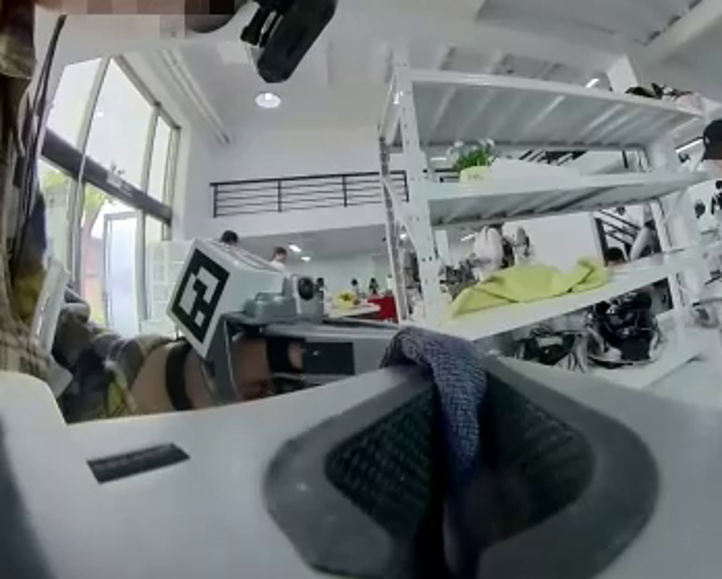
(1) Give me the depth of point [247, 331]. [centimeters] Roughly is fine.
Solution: approx. 24 centimeters
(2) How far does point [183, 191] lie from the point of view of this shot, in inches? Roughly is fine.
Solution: approx. 240 inches
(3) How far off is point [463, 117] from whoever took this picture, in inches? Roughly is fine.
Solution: approx. 47 inches
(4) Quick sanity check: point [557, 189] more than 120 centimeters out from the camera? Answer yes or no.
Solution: no
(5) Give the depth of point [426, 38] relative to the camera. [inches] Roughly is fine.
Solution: approx. 60 inches
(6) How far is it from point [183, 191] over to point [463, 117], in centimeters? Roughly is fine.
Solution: approx. 642 centimeters
